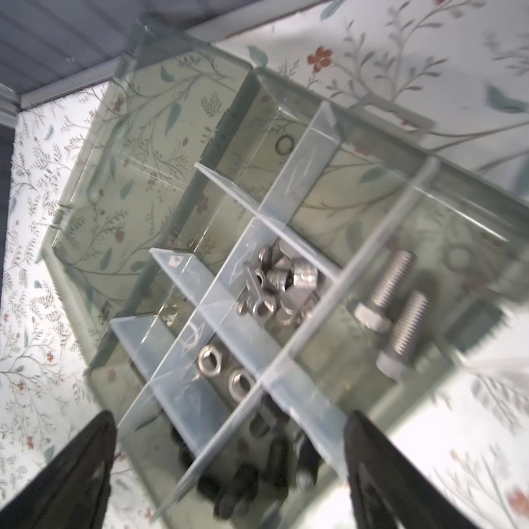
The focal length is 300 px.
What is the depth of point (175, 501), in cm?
22.8
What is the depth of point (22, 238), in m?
0.46
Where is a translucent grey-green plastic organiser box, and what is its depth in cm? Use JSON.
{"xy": [215, 179], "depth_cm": 20.4}
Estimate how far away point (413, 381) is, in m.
0.16
